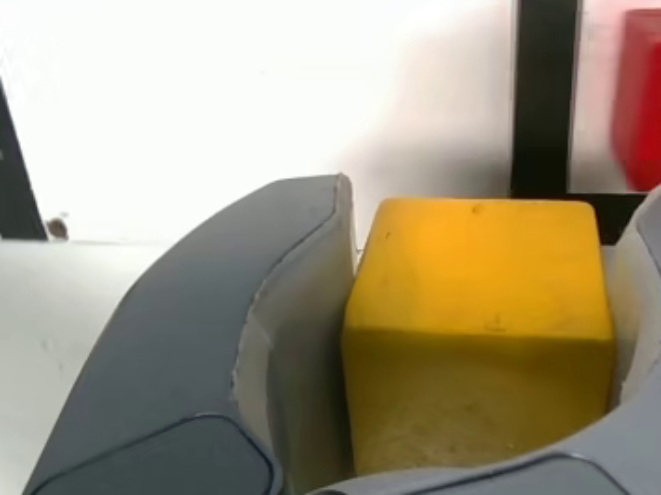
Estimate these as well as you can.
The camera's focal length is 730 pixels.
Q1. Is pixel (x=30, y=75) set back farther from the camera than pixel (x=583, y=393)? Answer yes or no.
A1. yes

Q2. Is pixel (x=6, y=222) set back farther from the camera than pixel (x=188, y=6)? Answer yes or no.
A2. yes

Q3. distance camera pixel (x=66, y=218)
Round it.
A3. 11 in

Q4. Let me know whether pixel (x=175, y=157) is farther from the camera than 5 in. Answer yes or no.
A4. yes

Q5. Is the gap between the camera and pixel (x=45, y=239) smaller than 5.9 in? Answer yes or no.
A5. no

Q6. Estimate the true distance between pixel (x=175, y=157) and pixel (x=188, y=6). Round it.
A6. 2 in

